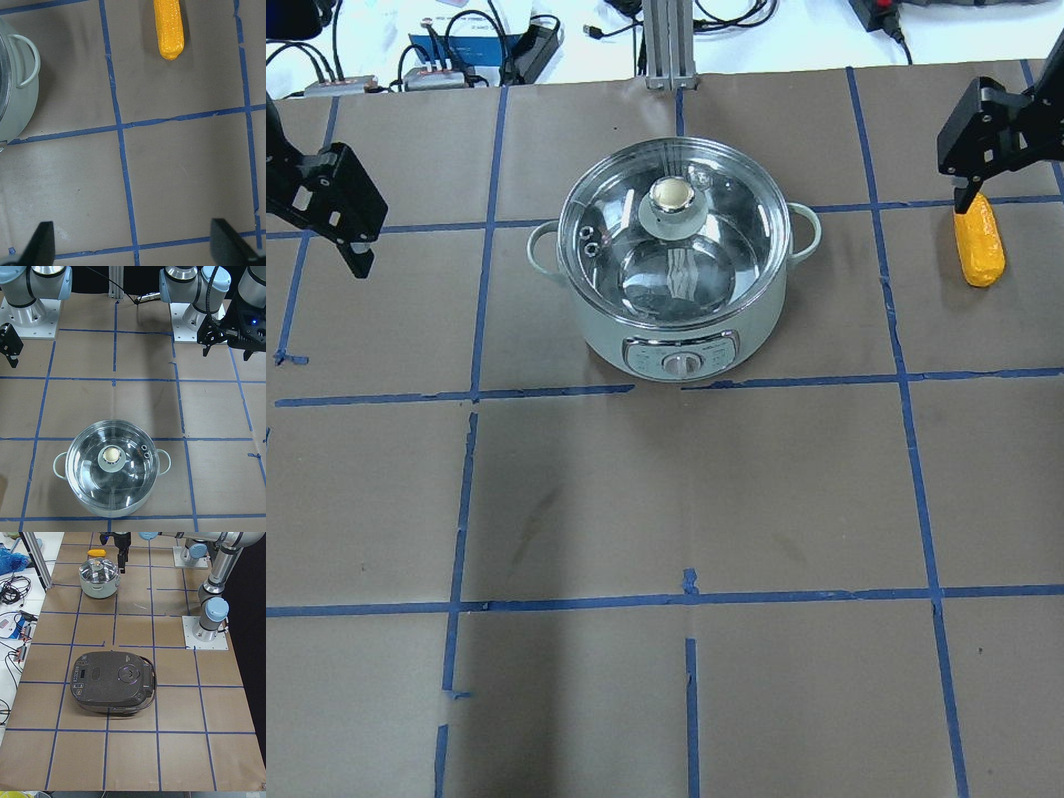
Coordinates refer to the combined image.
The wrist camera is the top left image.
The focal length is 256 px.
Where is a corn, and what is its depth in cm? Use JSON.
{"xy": [168, 28], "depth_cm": 42.2}
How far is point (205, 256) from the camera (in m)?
0.494
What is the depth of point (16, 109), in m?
0.336
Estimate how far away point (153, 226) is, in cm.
49.1
